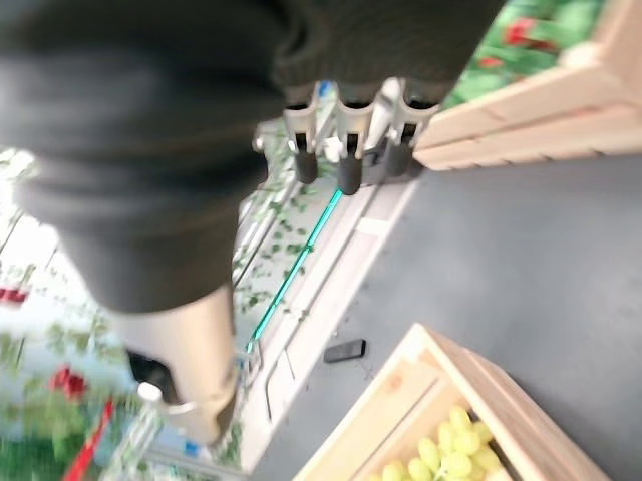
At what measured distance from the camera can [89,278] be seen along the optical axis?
3.97 inches

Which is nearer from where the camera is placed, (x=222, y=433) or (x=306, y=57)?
(x=306, y=57)

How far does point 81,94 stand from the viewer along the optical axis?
0.172 ft

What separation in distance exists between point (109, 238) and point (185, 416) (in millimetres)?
127

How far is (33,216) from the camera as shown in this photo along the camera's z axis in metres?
0.073

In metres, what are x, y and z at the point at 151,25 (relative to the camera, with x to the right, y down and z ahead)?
(-0.023, -0.034, 0.047)

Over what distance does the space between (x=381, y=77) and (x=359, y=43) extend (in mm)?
11

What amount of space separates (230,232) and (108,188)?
0.043 m

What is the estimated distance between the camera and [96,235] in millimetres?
75

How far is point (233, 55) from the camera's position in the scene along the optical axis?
54mm

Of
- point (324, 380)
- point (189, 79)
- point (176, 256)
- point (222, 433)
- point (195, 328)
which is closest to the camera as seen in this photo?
point (189, 79)

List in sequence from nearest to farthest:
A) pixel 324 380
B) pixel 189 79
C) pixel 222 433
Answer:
pixel 189 79 < pixel 222 433 < pixel 324 380

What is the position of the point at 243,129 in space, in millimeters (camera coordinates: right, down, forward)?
(-13, -27, 66)

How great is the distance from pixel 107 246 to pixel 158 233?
19 millimetres

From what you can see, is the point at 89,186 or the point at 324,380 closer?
the point at 89,186

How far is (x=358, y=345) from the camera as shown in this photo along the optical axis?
0.721 meters

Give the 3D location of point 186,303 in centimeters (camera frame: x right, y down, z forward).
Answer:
(-4.4, 1.7, 11.7)

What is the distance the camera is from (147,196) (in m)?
0.069

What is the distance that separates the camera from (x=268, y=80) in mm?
61

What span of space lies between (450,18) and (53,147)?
7.8 centimetres

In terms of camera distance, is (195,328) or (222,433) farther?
(222,433)

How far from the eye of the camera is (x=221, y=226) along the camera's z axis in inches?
3.64
